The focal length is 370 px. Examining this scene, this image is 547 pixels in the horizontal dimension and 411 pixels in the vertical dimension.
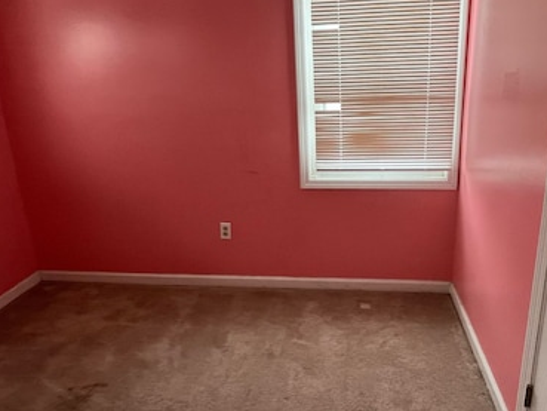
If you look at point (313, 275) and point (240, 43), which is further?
point (313, 275)

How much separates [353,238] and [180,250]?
1.25m

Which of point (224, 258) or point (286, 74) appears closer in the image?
point (286, 74)

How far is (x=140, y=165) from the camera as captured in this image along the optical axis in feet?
8.74

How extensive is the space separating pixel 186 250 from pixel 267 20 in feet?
5.49

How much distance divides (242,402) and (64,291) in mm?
1753

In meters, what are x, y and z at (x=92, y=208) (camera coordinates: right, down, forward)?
(-1.26, -0.01, 2.86)

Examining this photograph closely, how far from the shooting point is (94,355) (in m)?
2.34

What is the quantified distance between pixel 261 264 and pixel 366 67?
1535 mm

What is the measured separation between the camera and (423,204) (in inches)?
93.6

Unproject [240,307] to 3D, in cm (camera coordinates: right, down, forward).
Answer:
(-19, 66, 262)

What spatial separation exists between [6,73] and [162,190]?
125 cm

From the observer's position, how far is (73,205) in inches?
114

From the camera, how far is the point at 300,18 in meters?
2.08

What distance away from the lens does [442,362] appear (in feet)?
6.56

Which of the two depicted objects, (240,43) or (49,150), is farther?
(49,150)

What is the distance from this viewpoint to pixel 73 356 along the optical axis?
2345 millimetres

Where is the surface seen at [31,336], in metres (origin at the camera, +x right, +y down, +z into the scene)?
(-1.42, 0.76, 2.56)

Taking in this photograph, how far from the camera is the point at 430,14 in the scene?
6.39 feet

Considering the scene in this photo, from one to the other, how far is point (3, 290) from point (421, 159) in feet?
9.70

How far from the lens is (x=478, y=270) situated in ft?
6.43
